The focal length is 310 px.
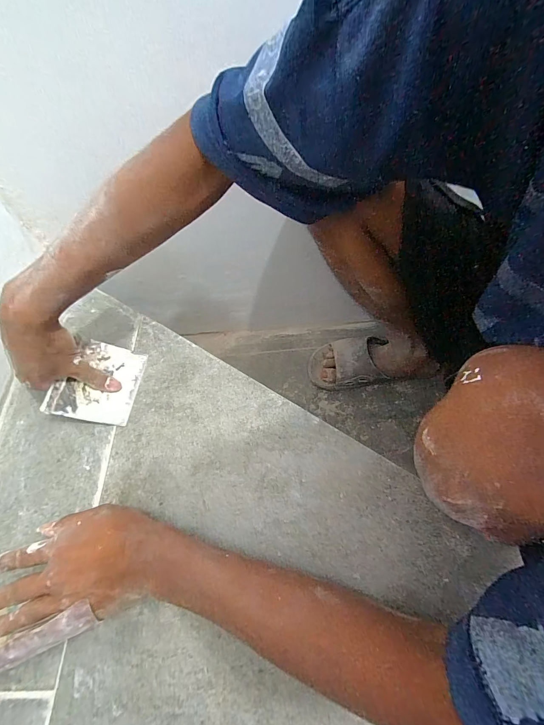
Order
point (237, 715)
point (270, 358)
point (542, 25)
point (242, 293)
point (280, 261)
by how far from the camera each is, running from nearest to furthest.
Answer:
1. point (542, 25)
2. point (237, 715)
3. point (280, 261)
4. point (242, 293)
5. point (270, 358)

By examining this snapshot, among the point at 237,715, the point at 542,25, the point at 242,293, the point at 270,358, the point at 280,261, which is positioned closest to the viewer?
the point at 542,25

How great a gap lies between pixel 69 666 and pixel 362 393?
54.1 cm

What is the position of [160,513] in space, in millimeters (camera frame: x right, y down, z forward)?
(-115, 156, 319)

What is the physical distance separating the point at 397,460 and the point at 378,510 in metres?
0.259

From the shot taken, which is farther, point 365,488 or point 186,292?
point 186,292

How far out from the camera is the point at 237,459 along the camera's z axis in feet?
1.123

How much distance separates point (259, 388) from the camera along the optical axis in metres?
0.382

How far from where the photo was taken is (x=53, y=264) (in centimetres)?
27.7

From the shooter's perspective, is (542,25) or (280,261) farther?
(280,261)

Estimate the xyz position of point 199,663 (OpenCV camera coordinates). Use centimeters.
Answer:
(-6.1, 25.4, 26.1)

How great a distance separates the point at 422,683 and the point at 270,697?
12.8 centimetres

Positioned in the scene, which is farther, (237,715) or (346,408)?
(346,408)

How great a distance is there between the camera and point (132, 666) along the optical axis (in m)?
0.260

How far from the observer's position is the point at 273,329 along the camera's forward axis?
2.321ft

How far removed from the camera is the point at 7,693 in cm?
25.9

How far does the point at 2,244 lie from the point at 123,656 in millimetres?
515

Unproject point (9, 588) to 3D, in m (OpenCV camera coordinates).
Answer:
(-0.233, 0.201, 0.275)

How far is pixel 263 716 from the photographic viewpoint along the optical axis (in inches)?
9.59

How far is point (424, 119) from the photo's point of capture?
0.214 m

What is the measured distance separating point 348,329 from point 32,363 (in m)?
0.568

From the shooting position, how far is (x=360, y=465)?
0.333m

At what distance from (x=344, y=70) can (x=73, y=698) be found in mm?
499
